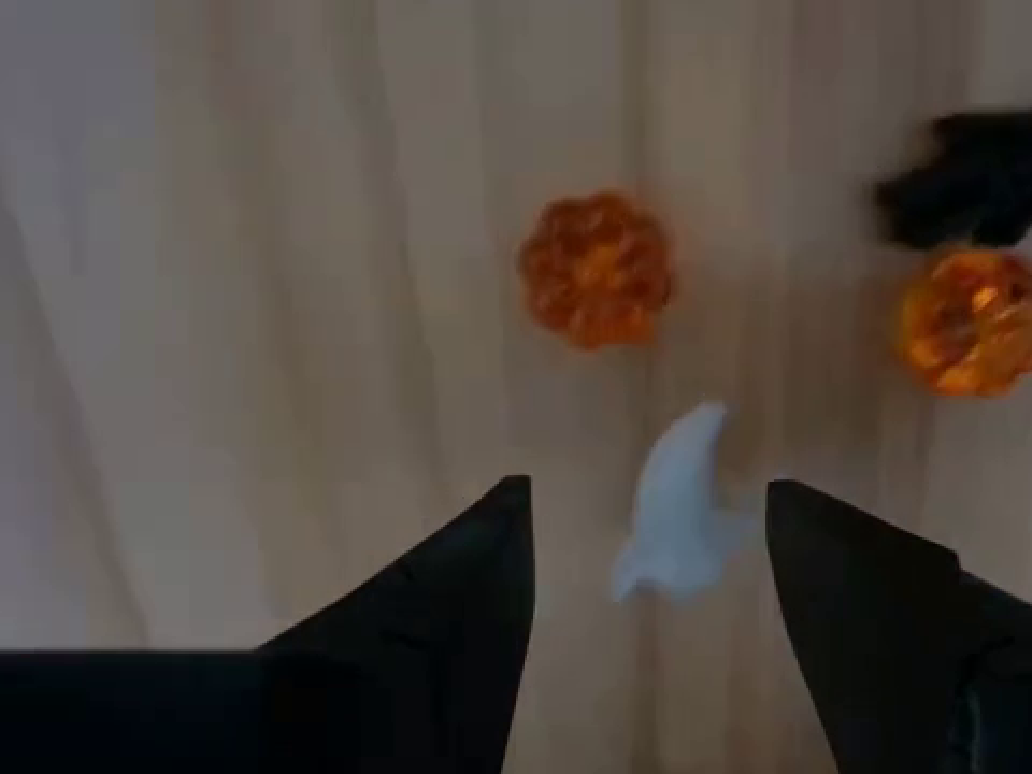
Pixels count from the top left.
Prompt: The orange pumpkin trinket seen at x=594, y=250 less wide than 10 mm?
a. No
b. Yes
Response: a

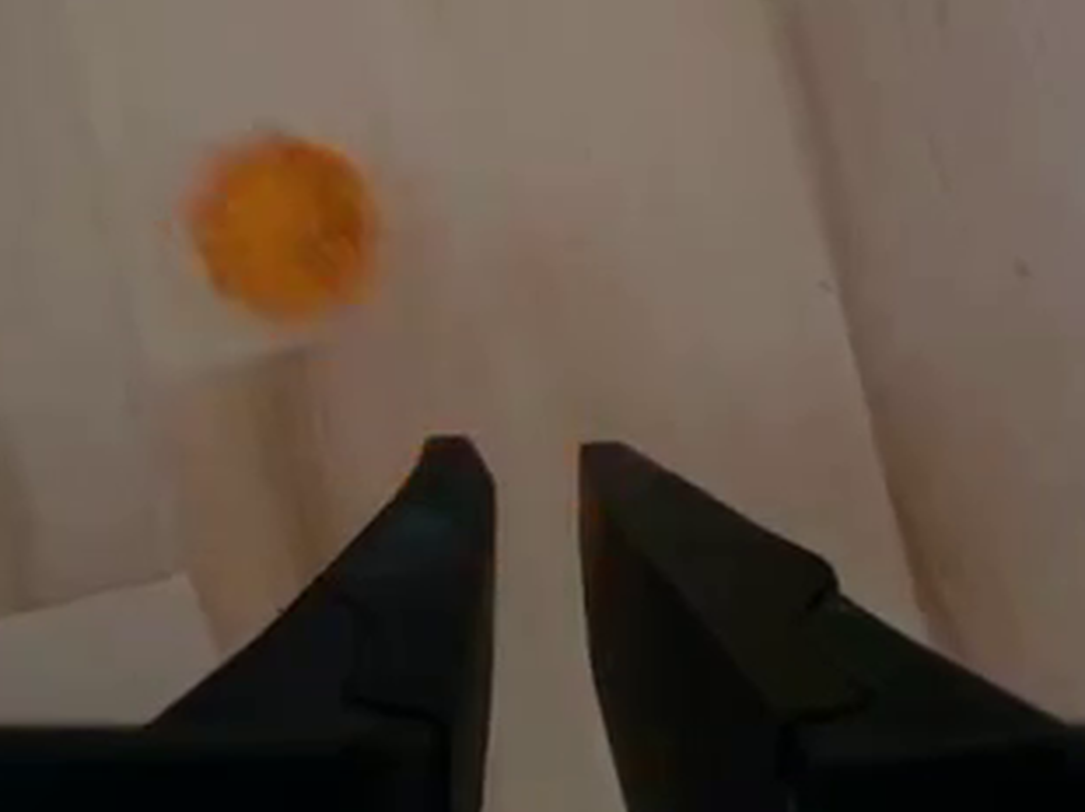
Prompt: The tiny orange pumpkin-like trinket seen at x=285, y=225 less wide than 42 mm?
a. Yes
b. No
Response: a

